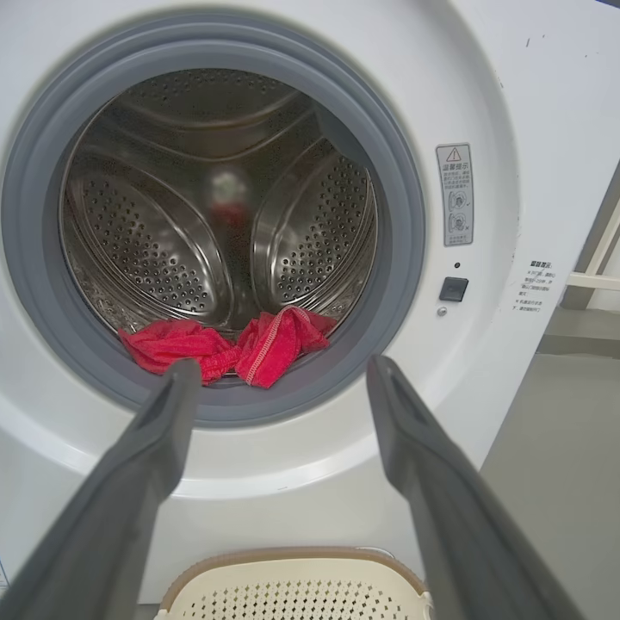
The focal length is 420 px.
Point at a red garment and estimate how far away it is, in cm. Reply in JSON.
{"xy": [279, 337], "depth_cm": 44.9}
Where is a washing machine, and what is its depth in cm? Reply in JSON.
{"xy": [50, 173], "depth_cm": 29.7}
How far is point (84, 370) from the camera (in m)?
0.374
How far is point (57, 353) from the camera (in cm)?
36.2
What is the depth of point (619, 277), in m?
1.514
